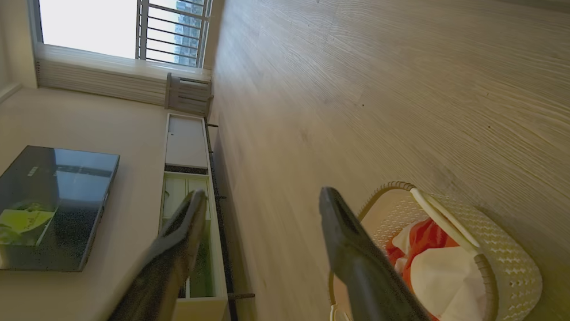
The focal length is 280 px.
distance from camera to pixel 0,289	141 cm.
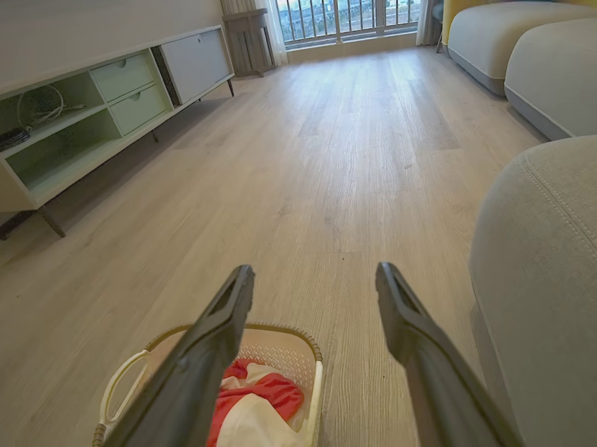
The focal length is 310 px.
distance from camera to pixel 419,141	132 cm.
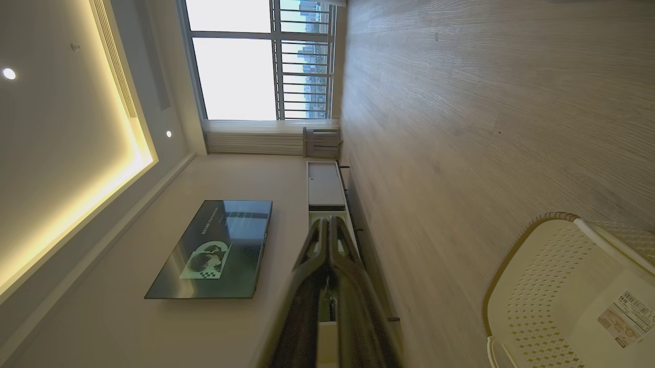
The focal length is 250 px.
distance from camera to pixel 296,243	233 cm.
